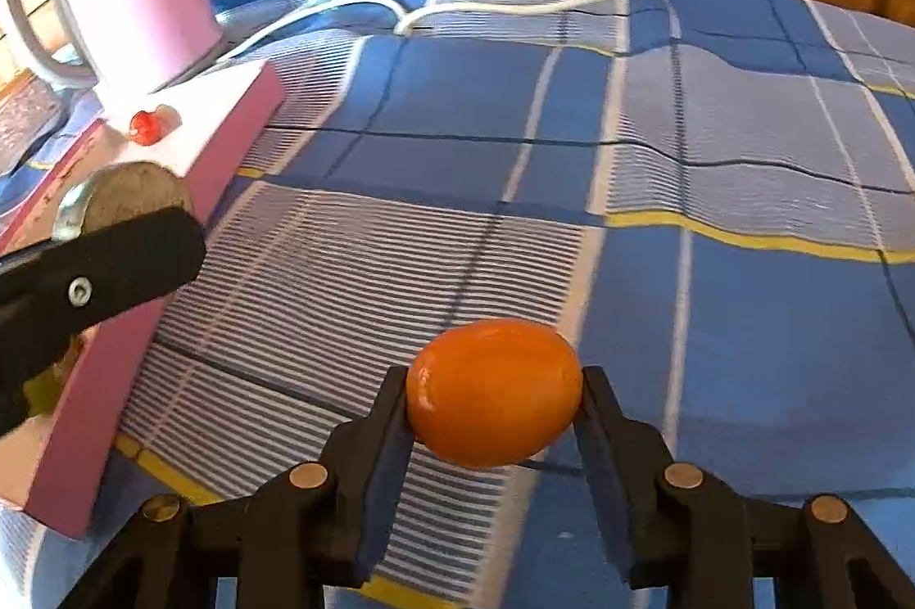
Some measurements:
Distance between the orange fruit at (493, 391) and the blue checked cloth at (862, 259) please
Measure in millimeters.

~169 mm

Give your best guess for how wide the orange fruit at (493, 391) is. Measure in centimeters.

~3.7 cm

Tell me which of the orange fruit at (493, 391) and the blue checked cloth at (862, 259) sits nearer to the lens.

the orange fruit

